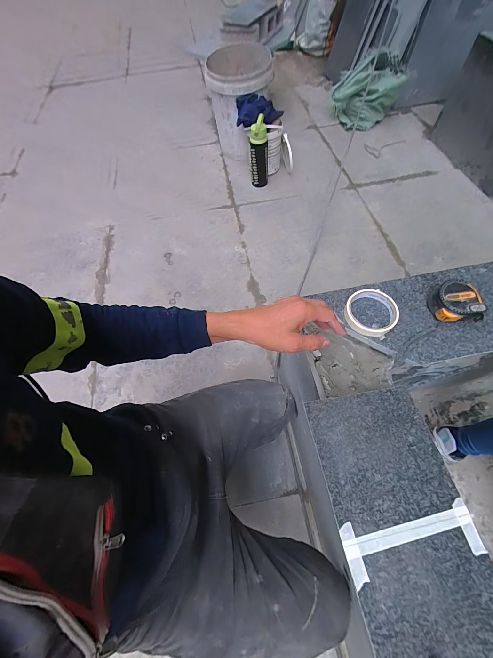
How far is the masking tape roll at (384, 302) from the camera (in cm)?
48.3
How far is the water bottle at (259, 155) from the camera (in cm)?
125.5
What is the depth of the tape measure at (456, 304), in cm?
47.1
